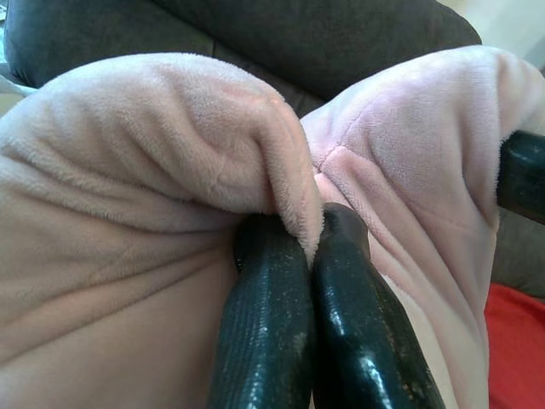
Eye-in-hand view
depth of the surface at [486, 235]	13 centimetres
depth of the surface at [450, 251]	12 centimetres
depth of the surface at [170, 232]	8 centimetres
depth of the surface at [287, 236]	7 centimetres
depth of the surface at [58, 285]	8 centimetres
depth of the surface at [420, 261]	12 centimetres
